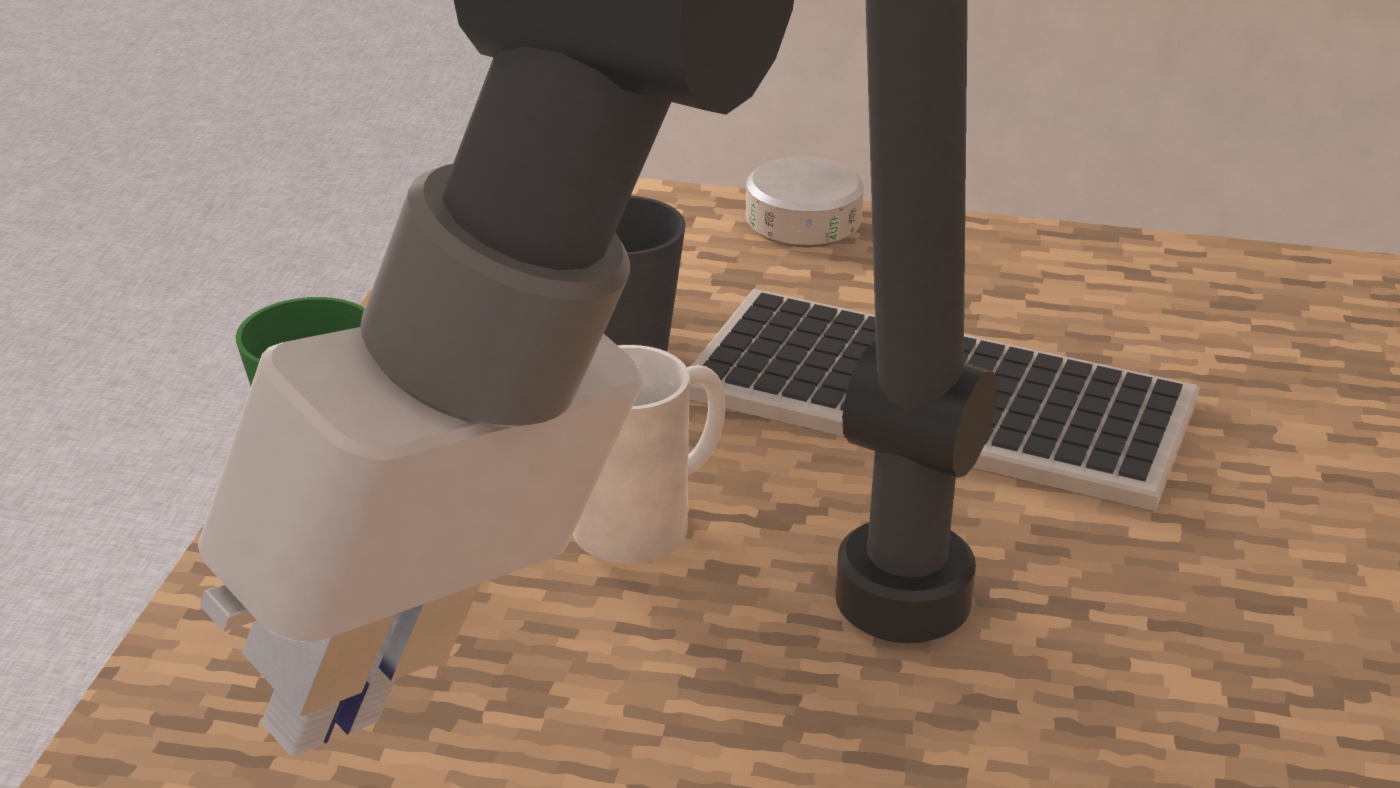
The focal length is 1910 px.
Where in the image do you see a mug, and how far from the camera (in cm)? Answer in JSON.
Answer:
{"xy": [651, 464], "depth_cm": 102.4}

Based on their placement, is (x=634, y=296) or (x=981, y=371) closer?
(x=981, y=371)

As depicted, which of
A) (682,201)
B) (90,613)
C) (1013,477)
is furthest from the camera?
(90,613)

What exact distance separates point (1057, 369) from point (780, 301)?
0.624ft

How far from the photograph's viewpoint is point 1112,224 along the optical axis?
1.691 m

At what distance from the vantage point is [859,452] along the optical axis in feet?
3.779

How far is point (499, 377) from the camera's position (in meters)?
0.463

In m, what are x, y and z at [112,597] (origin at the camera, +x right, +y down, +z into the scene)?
(-0.681, 0.236, 2.213)

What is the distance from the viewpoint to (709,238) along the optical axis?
1.381 m

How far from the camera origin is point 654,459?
40.30 inches

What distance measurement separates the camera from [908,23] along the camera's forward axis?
31.04 inches

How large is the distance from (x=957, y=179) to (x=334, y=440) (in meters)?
0.462

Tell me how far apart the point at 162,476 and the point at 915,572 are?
1.632 metres

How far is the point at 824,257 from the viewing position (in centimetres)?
135.9

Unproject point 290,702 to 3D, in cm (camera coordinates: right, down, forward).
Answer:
(-11.1, 8.4, 52.0)

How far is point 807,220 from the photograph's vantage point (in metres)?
1.355

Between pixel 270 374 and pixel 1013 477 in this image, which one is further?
pixel 1013 477

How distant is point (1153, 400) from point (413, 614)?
2.417 feet
